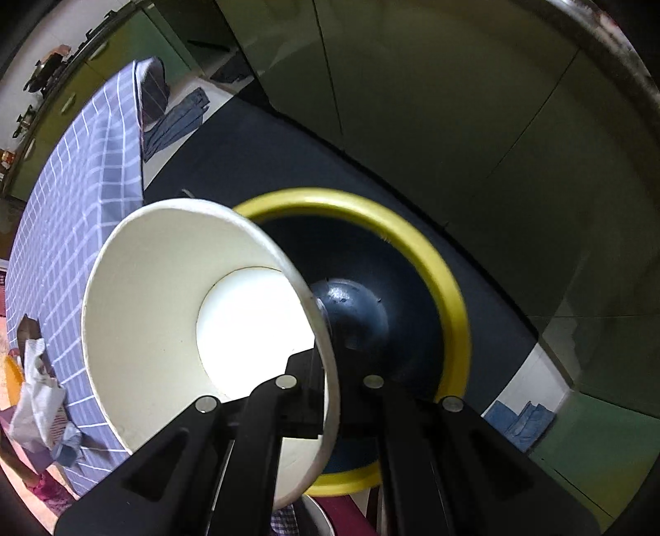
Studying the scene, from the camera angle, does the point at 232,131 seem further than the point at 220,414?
Yes

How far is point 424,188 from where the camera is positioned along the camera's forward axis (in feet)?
2.021

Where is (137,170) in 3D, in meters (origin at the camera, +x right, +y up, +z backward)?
(-0.198, 0.105, -0.196)

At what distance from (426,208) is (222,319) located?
2.262ft

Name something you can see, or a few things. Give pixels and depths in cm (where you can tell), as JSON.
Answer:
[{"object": "denim cloth", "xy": [182, 120], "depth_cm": 109.5}, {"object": "paper cup", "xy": [198, 322], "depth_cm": 16.4}, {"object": "blue rag", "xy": [524, 417]}]

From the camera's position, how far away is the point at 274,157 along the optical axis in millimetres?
943

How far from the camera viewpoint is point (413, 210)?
2.730 feet

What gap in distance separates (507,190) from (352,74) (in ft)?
1.255

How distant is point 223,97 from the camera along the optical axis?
1067 mm

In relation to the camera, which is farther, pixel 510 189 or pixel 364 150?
pixel 364 150

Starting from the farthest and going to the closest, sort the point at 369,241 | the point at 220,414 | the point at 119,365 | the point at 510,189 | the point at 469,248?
the point at 469,248 > the point at 510,189 > the point at 369,241 > the point at 119,365 > the point at 220,414

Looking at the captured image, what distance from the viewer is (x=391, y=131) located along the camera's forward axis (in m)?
0.508

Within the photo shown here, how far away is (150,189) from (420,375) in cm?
141.4

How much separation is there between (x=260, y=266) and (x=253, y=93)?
1289mm

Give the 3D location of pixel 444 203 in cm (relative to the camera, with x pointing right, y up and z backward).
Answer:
(30.4, 17.4, -59.3)

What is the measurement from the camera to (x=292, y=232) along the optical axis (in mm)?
197

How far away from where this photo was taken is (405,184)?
67.8 cm

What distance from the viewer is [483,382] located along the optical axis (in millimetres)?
720
